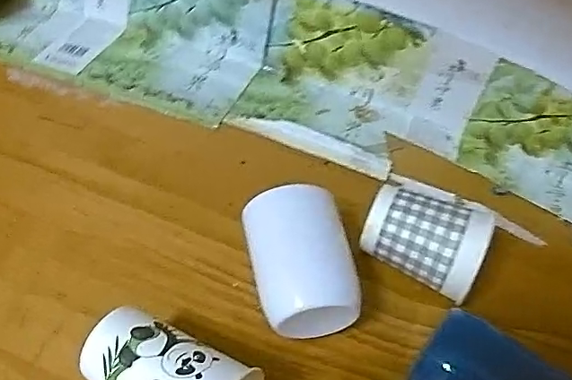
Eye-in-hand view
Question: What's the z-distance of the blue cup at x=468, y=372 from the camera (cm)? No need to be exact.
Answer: 30 cm

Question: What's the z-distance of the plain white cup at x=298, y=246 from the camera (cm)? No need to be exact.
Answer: 34 cm

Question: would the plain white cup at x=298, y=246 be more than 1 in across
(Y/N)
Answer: Y

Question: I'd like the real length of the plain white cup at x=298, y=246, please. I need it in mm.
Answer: 100 mm

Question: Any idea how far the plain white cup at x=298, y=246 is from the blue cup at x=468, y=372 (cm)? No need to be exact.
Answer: 13 cm

